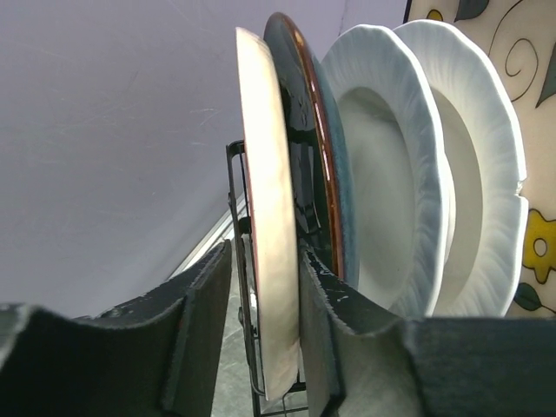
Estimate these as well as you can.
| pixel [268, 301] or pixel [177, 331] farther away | pixel [268, 301] |
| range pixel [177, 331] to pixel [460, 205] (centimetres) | 14.5 |
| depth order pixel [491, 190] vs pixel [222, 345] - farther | pixel [222, 345] |
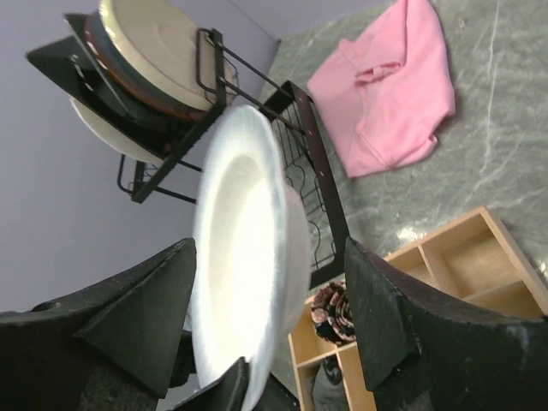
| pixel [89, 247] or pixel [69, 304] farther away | pixel [89, 247] |
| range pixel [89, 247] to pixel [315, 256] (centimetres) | 53.6 |
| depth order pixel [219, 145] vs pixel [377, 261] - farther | pixel [219, 145] |
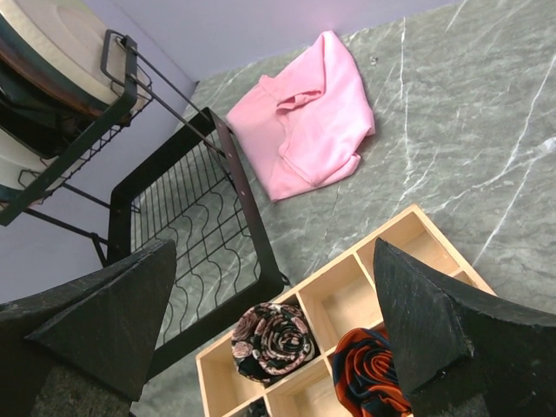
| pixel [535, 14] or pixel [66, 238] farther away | pixel [66, 238] |
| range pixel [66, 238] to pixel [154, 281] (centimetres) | 62.4 |
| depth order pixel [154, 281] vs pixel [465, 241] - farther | pixel [465, 241] |
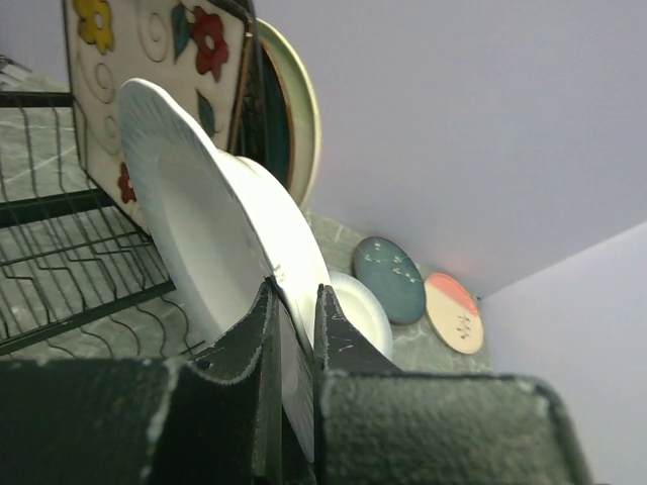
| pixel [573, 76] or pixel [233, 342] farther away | pixel [573, 76] |
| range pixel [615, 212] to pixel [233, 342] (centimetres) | 99.8 |
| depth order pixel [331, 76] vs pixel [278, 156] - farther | pixel [331, 76] |
